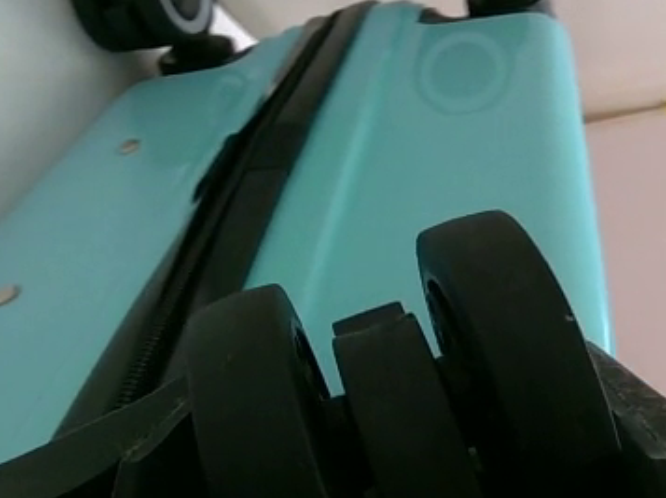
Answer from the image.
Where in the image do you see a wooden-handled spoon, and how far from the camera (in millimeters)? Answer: not found
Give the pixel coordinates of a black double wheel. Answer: (400, 429)
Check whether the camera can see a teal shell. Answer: yep
